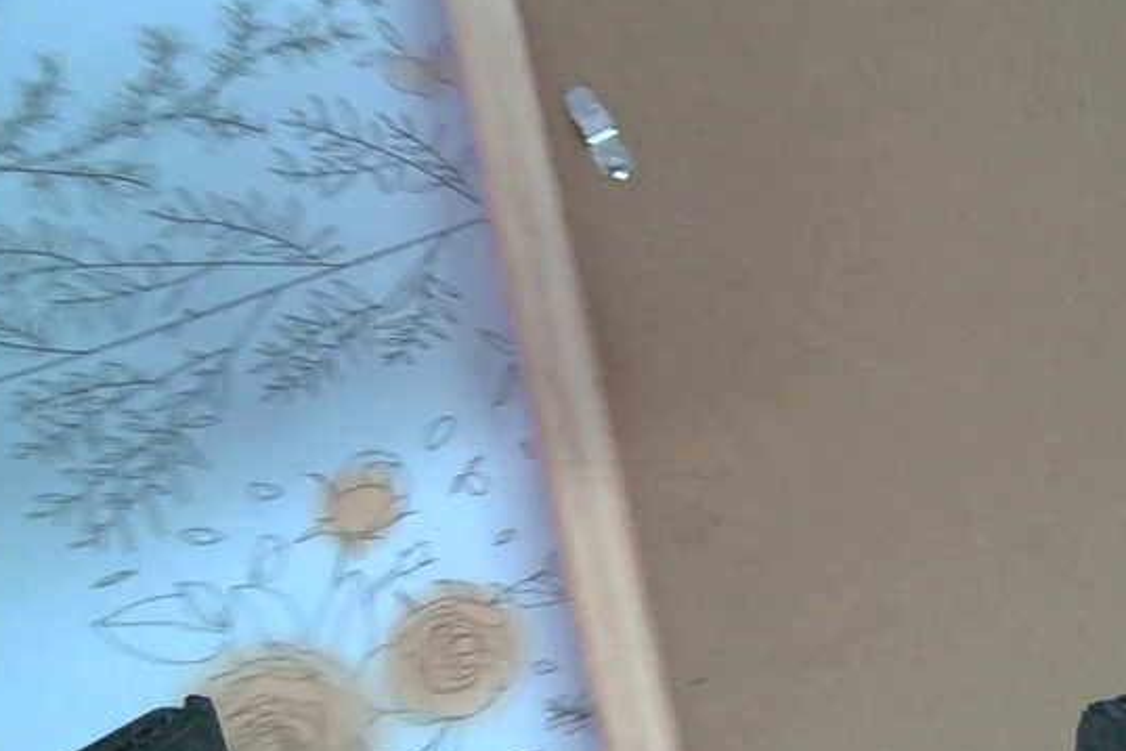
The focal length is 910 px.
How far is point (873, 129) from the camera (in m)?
0.233
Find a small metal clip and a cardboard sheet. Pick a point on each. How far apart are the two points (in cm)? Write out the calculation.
Small metal clip: at (583, 105), depth ≈ 21.9 cm
Cardboard sheet: at (1047, 269), depth ≈ 23.7 cm
Difference in the image plane ≈ 12.6 cm
Depth difference = 23.7 - 21.9 = 1.8 cm
Straight-line distance = √(difference in the image plane² + depth difference²) = √(12.6² + 1.8²) = 12.7 cm
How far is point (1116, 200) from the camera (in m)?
0.244
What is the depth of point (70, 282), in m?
0.191
